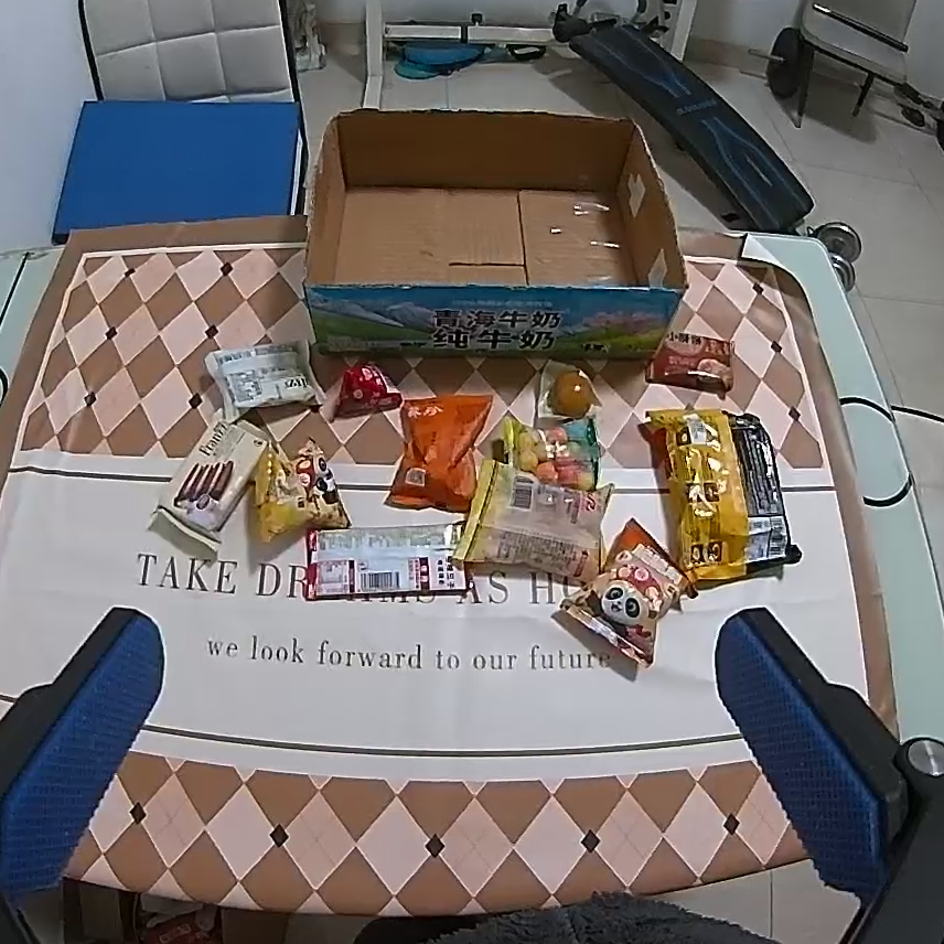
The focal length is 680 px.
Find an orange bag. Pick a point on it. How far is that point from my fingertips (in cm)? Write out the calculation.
Where the fingertips would meet: pixel (431, 589), depth ~ 13.1 cm
Orange bag: pixel (440, 451), depth ~ 53.3 cm
Ahead = object depth - fingertip depth = 53.3 - 13.1 = 40.2 cm
Right of the fingertips ~ 0.7 cm
Down from the fingertips ~ -0.4 cm
Distance = sqrt(ahead**2 + right**2 + down**2) = sqrt(40.2**2 + 0.7**2 + (-0.4)**2) = 40.2 cm
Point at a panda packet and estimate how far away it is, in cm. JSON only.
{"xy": [625, 594], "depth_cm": 46.5}
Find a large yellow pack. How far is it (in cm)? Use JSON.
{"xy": [708, 493], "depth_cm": 50.7}
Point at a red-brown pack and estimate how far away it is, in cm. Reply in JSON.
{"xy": [692, 363], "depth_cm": 59.4}
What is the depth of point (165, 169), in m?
1.04
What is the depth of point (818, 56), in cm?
201.0
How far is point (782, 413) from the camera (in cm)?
58.3
